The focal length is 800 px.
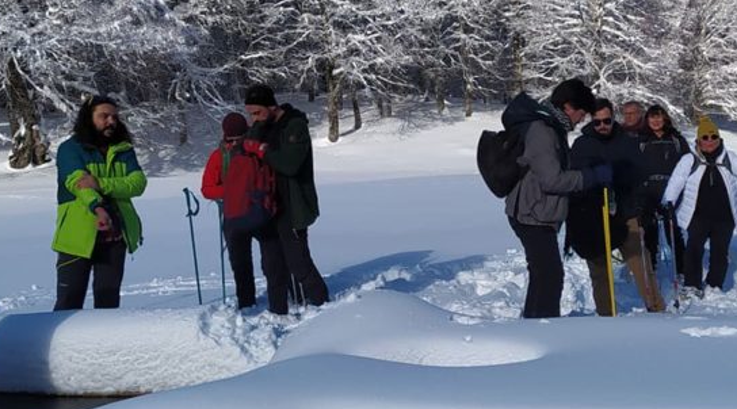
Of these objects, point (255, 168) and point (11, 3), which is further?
point (11, 3)

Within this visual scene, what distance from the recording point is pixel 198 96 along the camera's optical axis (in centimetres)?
2603

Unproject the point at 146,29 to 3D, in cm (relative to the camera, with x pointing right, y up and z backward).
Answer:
(-593, 475, -2252)

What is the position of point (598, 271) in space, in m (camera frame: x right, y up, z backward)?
(1.65, -0.48, -5.62)

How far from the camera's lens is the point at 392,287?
7.32 metres

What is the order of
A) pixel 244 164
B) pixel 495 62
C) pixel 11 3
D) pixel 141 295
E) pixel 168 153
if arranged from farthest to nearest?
pixel 495 62
pixel 168 153
pixel 11 3
pixel 141 295
pixel 244 164

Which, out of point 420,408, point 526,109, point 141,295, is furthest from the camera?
point 141,295

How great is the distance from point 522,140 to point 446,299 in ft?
7.55

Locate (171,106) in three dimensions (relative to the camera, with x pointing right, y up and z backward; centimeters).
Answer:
(-656, 331, -2791)

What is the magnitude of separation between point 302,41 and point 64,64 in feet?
35.3

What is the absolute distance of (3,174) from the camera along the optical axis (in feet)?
76.0

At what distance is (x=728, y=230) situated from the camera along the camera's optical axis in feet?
21.6

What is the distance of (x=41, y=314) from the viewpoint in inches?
200

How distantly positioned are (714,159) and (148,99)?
80.8ft

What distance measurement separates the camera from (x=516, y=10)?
3317cm

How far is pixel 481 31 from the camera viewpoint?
33.4m

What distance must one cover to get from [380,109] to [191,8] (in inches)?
363

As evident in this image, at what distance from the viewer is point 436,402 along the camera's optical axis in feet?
7.55

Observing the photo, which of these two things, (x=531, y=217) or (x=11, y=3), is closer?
(x=531, y=217)

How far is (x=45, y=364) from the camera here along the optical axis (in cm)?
495

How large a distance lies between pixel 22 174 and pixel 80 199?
19166 millimetres

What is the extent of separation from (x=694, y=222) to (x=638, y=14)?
2675cm

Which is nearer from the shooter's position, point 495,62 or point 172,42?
point 172,42
